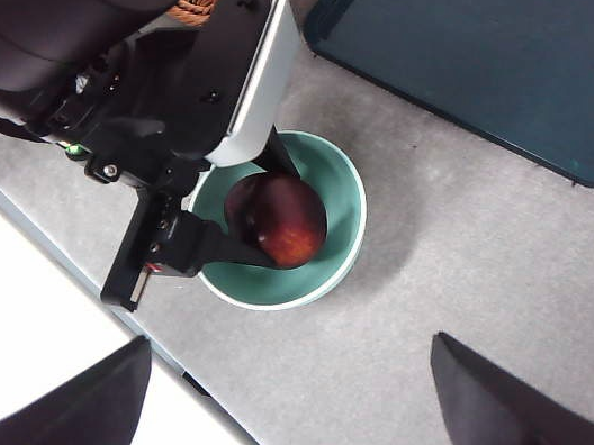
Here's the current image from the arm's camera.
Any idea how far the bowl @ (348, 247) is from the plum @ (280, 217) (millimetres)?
61 millimetres

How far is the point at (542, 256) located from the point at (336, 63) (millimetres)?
211 millimetres

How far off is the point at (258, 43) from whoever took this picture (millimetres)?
194 millimetres

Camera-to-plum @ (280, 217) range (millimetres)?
284 millimetres

